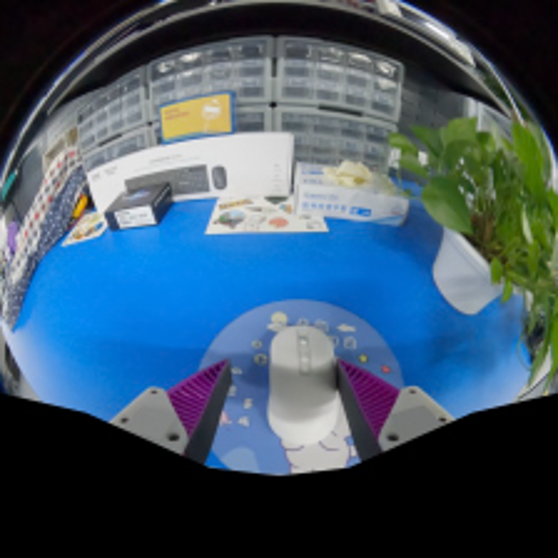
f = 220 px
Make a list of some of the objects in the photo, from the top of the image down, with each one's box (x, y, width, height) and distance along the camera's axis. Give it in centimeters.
- yellow box: [159, 92, 78, 50]; 29.7 cm
- clear plastic drawer cabinet: [274, 105, 122, 67]; 39.1 cm
- clear plastic drawer cabinet: [152, 105, 122, 39]; 35.6 cm
- blue white glove box: [294, 162, 115, 65]; 35.5 cm
- small black box: [105, 182, 67, 47]; 33.8 cm
- sticker sheet: [207, 197, 122, 37]; 38.7 cm

